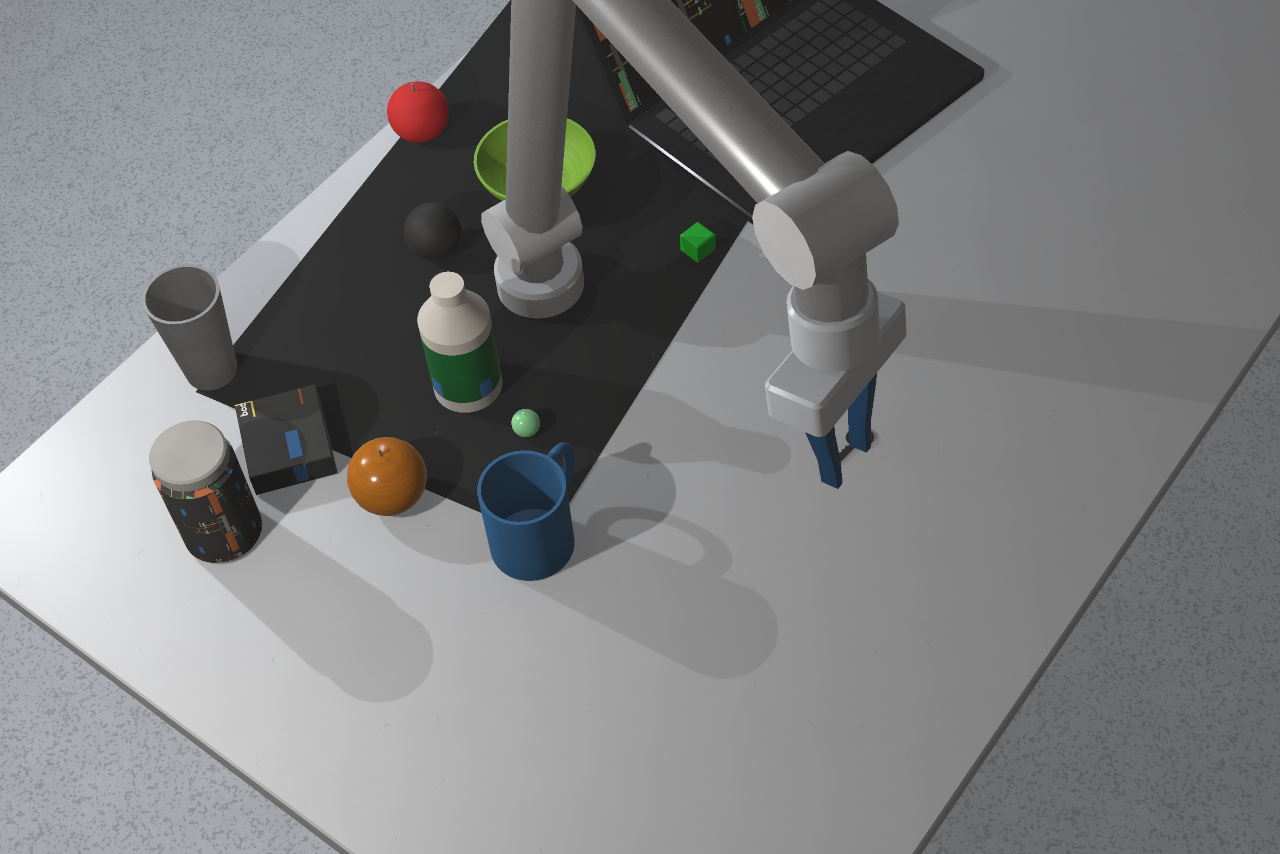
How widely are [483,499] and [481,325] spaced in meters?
0.17

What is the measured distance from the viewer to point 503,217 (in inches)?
63.27

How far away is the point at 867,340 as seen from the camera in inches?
47.32

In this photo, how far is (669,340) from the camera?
1671 millimetres

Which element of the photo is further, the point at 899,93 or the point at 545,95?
the point at 899,93

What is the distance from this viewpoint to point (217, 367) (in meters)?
1.64

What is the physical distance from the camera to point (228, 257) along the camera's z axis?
2594 mm

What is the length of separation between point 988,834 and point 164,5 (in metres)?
1.89

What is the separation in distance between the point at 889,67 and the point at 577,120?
0.33m

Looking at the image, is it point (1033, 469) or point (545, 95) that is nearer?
point (545, 95)

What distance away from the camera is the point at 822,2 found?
6.285 ft

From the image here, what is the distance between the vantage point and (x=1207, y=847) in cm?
200.1

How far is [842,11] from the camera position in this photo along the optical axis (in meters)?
1.90

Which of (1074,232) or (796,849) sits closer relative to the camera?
(796,849)

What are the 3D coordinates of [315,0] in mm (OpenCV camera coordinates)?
(-536, -705, 2913)

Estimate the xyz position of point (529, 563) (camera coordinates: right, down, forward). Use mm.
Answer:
(-94, 116, 1502)

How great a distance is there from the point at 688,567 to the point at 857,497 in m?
0.17
